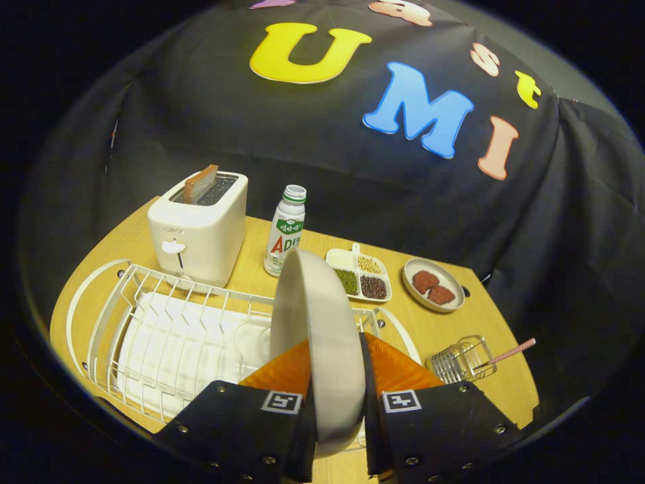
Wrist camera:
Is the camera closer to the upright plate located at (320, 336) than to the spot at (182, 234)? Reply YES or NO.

YES

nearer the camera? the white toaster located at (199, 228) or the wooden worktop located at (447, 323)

the white toaster

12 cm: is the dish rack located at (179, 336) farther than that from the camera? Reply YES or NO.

YES

